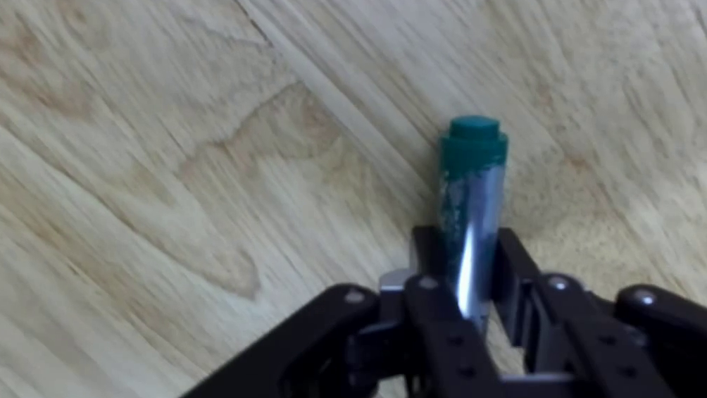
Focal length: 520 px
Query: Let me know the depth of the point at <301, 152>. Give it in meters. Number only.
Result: 0.163
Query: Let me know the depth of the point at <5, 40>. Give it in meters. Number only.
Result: 0.157
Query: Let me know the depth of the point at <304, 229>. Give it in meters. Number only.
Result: 0.171
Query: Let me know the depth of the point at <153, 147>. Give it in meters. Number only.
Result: 0.165
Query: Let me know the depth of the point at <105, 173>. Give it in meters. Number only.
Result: 0.168
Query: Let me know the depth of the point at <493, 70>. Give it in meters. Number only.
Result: 0.153
